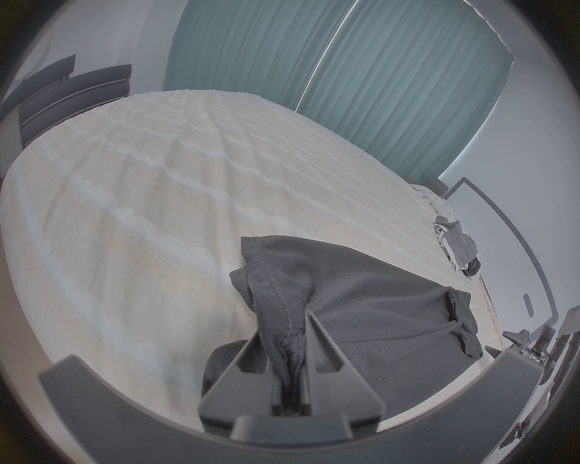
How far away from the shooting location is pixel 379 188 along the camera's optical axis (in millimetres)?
489

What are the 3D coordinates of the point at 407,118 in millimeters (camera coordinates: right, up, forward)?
(1123, 1075, 1057)

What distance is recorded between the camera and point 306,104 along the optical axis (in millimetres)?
1193

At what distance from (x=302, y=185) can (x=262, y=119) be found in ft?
1.240

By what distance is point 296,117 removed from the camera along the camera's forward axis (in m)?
0.800

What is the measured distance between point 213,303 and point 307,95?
5.460 feet

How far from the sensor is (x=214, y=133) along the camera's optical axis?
24.9 cm

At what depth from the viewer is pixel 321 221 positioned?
0.215m

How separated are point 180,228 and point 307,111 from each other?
1.605 metres

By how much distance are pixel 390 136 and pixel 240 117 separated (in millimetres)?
1530

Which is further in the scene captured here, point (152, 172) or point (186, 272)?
point (152, 172)

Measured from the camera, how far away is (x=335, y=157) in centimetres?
47.5

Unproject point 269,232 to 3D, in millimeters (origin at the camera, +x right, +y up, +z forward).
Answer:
(-20, -1, 163)

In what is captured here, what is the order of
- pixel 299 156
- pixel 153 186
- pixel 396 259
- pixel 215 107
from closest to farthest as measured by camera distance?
1. pixel 153 186
2. pixel 396 259
3. pixel 299 156
4. pixel 215 107

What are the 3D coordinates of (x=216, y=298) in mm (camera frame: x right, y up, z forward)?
(-52, -48, 103)

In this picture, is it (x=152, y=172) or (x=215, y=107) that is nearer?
(x=152, y=172)

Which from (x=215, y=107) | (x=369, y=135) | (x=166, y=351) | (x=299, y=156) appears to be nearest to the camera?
(x=166, y=351)

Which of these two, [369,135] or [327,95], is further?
[369,135]

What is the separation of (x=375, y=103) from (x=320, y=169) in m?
1.430

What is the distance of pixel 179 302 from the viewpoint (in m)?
0.089

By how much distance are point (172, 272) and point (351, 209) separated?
279mm

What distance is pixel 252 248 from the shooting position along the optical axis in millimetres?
127

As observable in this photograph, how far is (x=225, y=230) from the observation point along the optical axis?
0.143m
